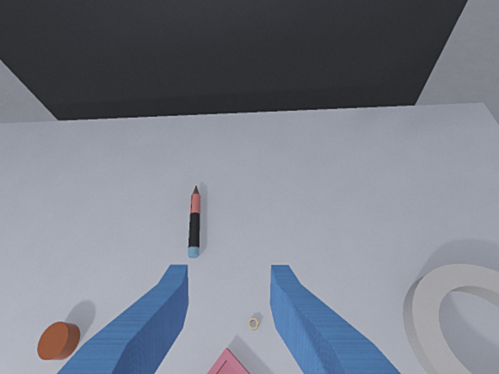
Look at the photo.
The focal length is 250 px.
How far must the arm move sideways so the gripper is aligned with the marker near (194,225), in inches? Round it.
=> In the left-right direction, the marker near (194,225) is displaced from the claw by 2 in to the left.
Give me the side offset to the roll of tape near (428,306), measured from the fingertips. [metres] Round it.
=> For the fingers to line up with the roll of tape near (428,306), the hand should shift 0.18 m to the right.
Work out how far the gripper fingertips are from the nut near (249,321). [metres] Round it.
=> The distance separating the nut near (249,321) from the fingertips is 0.15 m.
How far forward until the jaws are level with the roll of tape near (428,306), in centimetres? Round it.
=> The approach-axis offset between the TCP and the roll of tape near (428,306) is 8 cm.
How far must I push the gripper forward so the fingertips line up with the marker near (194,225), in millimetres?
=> Along the tool axis, the marker near (194,225) sits beyond the tool tip by 183 mm.
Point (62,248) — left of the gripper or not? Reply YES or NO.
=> YES
